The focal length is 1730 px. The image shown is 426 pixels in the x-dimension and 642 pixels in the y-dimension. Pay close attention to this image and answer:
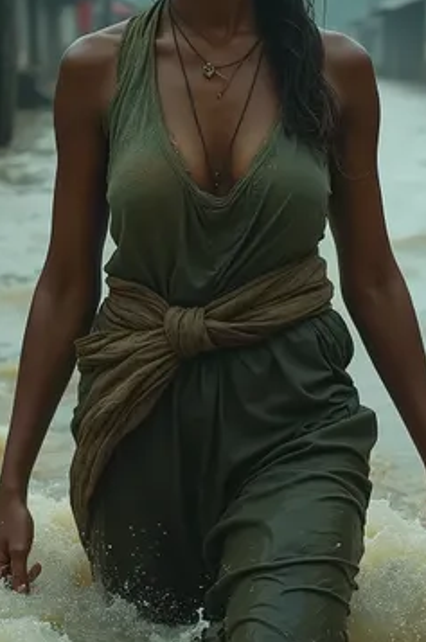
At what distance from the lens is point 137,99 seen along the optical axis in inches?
126

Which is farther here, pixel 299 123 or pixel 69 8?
pixel 69 8

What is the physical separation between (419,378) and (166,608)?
25.7 inches

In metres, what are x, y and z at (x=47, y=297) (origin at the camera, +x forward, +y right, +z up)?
(3.32, -0.32, 0.05)

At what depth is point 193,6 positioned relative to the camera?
3.27 m

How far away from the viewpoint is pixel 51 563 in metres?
3.75

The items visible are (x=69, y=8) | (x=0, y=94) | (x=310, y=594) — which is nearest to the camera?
(x=310, y=594)

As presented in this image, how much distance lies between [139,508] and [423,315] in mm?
5013

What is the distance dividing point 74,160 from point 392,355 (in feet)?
2.33

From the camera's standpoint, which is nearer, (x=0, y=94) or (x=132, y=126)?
(x=132, y=126)

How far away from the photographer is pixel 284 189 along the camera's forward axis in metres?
3.13

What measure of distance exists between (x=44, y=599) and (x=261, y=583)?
64 cm

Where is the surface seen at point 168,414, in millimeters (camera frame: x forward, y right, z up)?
(3188, -83, -173)

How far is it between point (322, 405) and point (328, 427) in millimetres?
51

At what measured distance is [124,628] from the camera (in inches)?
129

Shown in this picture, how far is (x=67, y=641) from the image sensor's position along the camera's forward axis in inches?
124

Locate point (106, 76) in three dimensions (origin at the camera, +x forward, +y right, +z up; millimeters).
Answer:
(3273, -201, 464)

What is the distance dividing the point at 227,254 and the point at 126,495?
0.49 metres

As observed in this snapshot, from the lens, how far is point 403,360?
10.8 ft

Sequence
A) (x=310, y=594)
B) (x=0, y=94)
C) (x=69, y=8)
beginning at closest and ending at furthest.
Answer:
(x=310, y=594) → (x=0, y=94) → (x=69, y=8)

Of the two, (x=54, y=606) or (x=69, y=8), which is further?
(x=69, y=8)

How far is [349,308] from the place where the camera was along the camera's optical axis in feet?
11.0

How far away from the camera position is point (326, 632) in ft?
9.45
